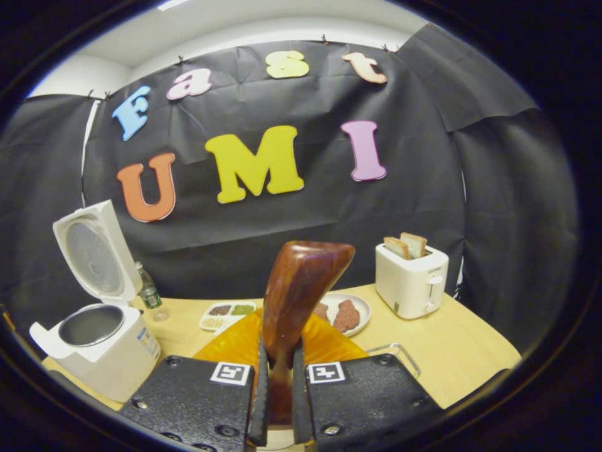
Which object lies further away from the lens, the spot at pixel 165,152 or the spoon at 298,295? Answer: The spot at pixel 165,152 is further away.
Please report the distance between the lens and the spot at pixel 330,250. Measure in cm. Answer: The camera is 7.4 cm from the spot at pixel 330,250.
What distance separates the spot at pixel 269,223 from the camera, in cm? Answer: 78.2 cm from the camera.
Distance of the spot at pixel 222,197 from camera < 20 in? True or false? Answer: False.
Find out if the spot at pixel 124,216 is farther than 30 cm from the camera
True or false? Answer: True.
